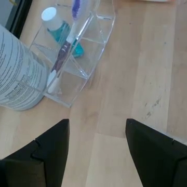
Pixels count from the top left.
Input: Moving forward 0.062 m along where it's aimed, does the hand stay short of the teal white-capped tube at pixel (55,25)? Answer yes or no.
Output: Yes.
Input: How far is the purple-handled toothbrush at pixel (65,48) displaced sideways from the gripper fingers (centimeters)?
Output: 2.9 cm left.
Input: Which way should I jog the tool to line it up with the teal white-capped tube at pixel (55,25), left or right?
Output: Left.
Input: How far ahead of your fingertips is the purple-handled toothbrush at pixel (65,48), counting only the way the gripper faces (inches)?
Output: 4.4 in.
